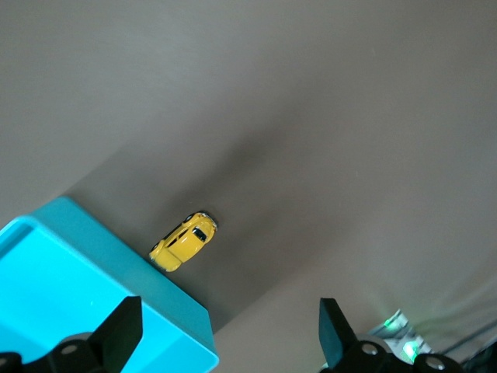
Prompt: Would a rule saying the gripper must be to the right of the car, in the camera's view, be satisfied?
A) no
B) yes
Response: B

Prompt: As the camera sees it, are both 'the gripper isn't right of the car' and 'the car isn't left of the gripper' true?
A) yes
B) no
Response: B

